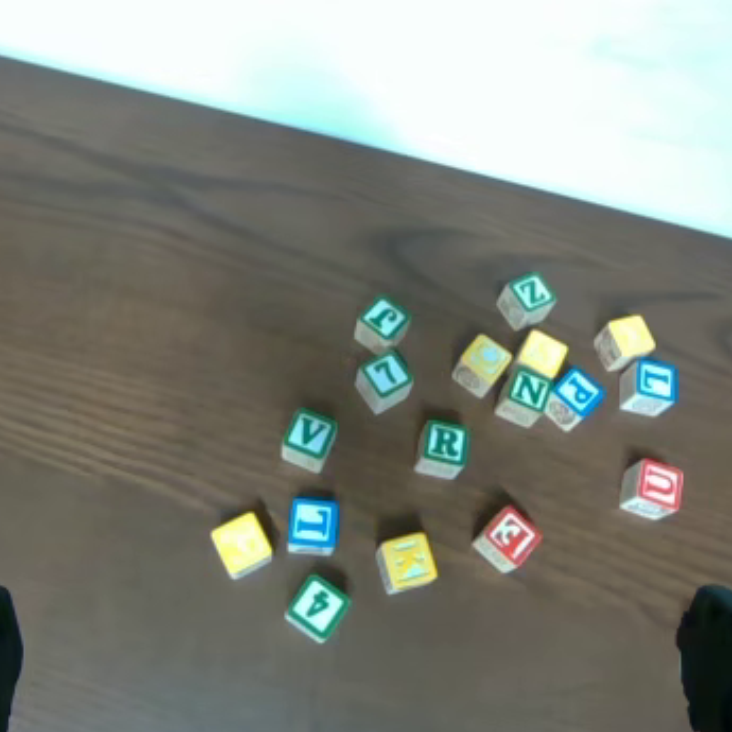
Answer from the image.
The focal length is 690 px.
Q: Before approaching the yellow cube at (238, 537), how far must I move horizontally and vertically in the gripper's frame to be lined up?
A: 6.7 centimeters left, 21.0 centimeters down
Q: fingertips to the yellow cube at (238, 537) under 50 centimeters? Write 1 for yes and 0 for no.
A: 1
